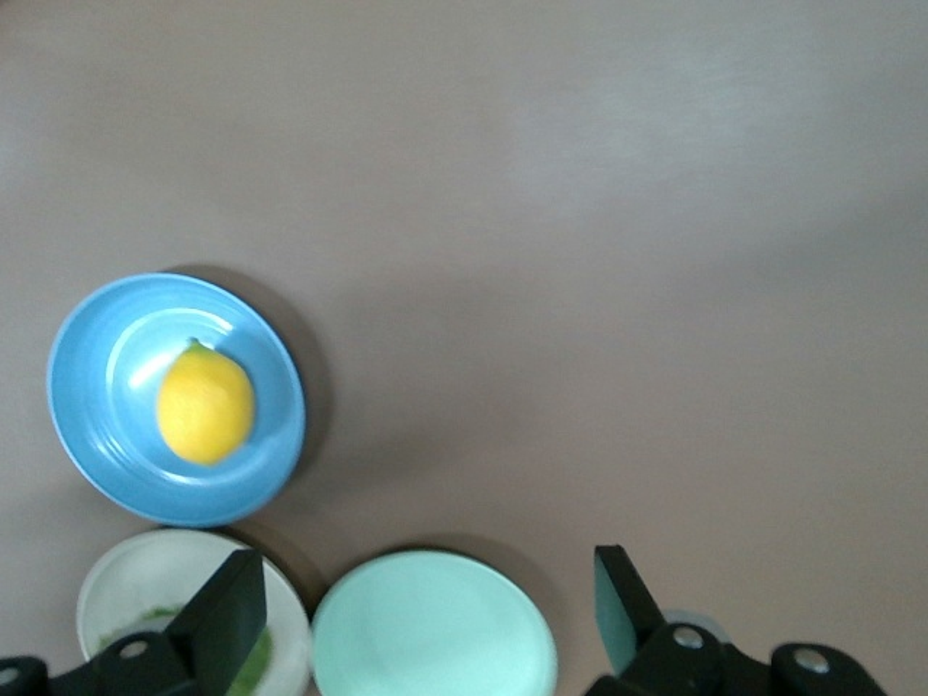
After a forward step of 4.7 inches, would the gripper's fingertips sit short of the lemon @ 205,409?

yes

Quick one: is the gripper right or left of the lemon @ 205,409 in the frame?

right

Could you work out how the lemon @ 205,409 must move to reach the blue plate @ 118,344, in terms of the camera's left/right, up/down and forward/back? Measure in inches. Use signs: + is right and down and forward.

(-3.4, -1.8, +1.6)

